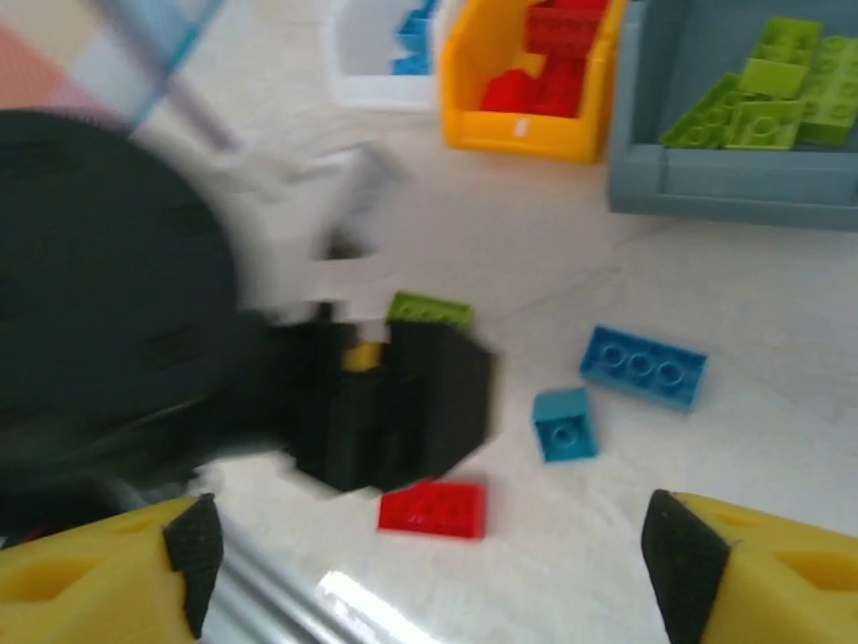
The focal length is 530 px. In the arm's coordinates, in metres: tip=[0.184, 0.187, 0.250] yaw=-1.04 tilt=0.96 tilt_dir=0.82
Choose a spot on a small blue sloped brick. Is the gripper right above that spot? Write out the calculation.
Small blue sloped brick: at (657, 372)
Going straight down, the gripper lands at: (590, 557)
Error right in the picture ~ 0.052 m
Error up in the picture ~ 0.094 m
Picture right, in the arm's axes = (cos(yaw), sin(yaw)) = (cos(-1.04), sin(-1.04)) = (0.506, -0.862)
Picture up, in the arm's axes = (-sin(yaw), cos(yaw)) = (0.862, 0.506)
Move = error right * picture right + error up * picture up = 0.052 * (0.506, -0.862) + 0.094 * (0.862, 0.506) = (0.107, 0.003) m
New position = tip + move = (0.184, 0.187) + (0.107, 0.003) = (0.291, 0.190) m
Distance to move = sqrt(0.107**2 + 0.003**2) = 0.107 m
Lined up (within 0.02 m)? 0.107 >= 0.02, so no
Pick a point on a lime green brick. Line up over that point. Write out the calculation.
Lime green brick: at (779, 63)
Going straight down, the gripper lands at: (590, 557)
Error right in the picture ~ 0.150 m
Error up in the picture ~ 0.261 m
Picture right, in the arm's axes = (cos(yaw), sin(yaw)) = (cos(-1.04), sin(-1.04)) = (0.506, -0.862)
Picture up, in the arm's axes = (-sin(yaw), cos(yaw)) = (0.862, 0.506)
Move = error right * picture right + error up * picture up = 0.150 * (0.506, -0.862) + 0.261 * (0.862, 0.506) = (0.301, 0.003) m
New position = tip + move = (0.184, 0.187) + (0.301, 0.003) = (0.485, 0.190) m
Distance to move = sqrt(0.301**2 + 0.003**2) = 0.301 m
Already lined up (within 0.02 m)? 0.301 >= 0.02, so no
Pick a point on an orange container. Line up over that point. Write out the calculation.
Orange container: at (484, 47)
Going straight down, the gripper lands at: (590, 557)
Error right in the picture ~ -0.023 m
Error up in the picture ~ 0.359 m
Picture right, in the arm's axes = (cos(yaw), sin(yaw)) = (cos(-1.04), sin(-1.04)) = (0.506, -0.862)
Picture up, in the arm's axes = (-sin(yaw), cos(yaw)) = (0.862, 0.506)
Move = error right * picture right + error up * picture up = -0.023 * (0.506, -0.862) + 0.359 * (0.862, 0.506) = (0.298, 0.201) m
New position = tip + move = (0.184, 0.187) + (0.298, 0.201) = (0.482, 0.388) m
Distance to move = sqrt(0.298**2 + 0.201**2) = 0.359 m
Already lined up (within 0.02 m)? 0.359 >= 0.02, so no
